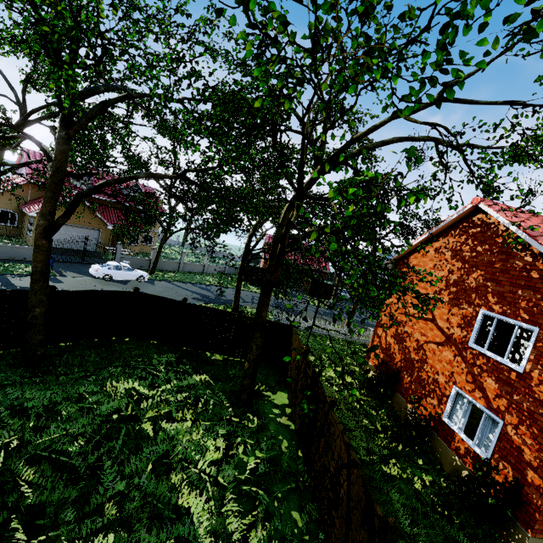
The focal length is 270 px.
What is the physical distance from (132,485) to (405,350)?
12056 millimetres

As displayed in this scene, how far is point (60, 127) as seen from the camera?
930 cm

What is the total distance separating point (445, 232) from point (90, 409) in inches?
614

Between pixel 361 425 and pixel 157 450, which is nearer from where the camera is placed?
pixel 157 450

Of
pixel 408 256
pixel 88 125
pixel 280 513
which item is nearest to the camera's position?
pixel 280 513

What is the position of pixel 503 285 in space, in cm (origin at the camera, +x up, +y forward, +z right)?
(-47, 918, 785)

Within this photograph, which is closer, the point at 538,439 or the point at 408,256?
the point at 538,439

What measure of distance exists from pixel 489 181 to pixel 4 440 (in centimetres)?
1517

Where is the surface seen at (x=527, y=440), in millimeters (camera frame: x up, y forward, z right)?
(-4668, 7488, 7055)

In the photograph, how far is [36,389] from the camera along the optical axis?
859 cm

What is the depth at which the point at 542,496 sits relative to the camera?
6887mm

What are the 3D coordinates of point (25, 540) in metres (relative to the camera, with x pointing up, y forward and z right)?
(-5.19, 5.25, -4.77)

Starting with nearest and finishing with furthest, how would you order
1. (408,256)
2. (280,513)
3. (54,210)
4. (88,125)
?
(280,513)
(54,210)
(88,125)
(408,256)

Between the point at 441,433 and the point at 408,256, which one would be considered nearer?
the point at 441,433

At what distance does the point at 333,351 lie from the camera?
18641 mm

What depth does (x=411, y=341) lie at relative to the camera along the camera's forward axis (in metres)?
13.1

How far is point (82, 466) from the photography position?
6613mm

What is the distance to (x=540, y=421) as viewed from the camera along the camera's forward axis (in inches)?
288

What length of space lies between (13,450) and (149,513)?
3818 mm

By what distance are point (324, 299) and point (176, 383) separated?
29373 mm

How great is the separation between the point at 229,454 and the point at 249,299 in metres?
20.7

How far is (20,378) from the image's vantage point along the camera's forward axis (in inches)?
350

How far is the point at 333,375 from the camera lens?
48.4 ft
